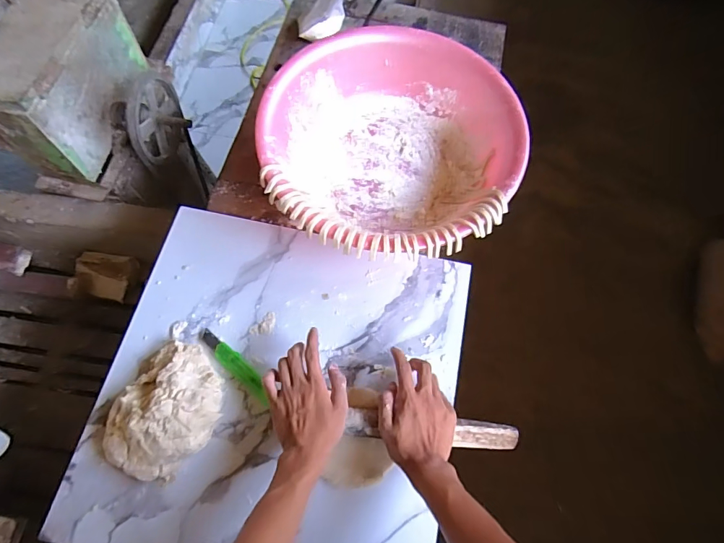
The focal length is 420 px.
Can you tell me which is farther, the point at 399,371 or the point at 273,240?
the point at 273,240

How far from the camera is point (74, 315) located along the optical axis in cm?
100.5

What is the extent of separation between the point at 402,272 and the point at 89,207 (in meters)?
0.796

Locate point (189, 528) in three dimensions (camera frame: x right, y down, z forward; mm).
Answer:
(-221, 330, 534)

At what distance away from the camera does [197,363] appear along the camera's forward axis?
579 millimetres

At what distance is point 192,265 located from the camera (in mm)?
670

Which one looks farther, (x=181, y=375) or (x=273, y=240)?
(x=273, y=240)

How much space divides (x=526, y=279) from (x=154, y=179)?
1.747 metres

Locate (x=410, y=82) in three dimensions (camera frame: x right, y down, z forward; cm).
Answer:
(9.0, -35.2, 77.4)

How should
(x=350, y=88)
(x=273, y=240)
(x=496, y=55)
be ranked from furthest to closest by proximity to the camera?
(x=496, y=55) → (x=350, y=88) → (x=273, y=240)

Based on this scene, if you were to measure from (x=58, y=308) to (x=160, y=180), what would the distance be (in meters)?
0.408

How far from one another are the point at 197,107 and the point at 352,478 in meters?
1.824

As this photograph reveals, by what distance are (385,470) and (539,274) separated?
1.786 metres

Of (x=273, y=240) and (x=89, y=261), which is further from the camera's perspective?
(x=89, y=261)

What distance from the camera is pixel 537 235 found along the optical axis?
2.111 meters

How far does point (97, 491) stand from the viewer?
1.794 ft

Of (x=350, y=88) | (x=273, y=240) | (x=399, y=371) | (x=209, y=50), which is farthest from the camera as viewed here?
(x=209, y=50)

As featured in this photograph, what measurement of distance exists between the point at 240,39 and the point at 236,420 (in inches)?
79.45

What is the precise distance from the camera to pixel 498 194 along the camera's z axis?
60.9 cm

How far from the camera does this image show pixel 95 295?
1.014 m

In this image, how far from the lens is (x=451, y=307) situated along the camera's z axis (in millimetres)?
650

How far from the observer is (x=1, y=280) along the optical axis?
100.8 cm

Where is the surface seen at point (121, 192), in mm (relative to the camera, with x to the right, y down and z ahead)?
(-559, -183, 963)
